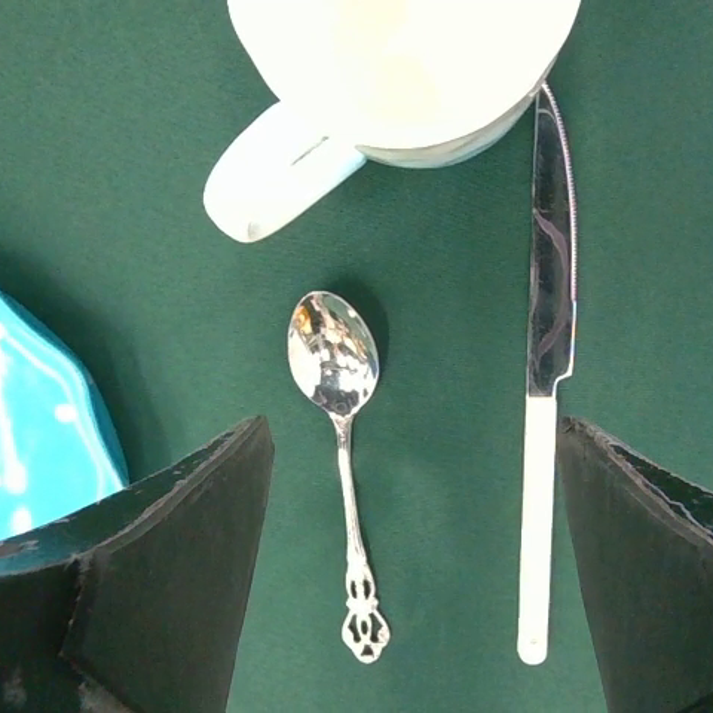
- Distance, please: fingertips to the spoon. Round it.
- Around 11 centimeters.
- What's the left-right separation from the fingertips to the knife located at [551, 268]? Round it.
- Right: 5 centimeters.
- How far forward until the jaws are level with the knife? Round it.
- Around 10 centimeters.
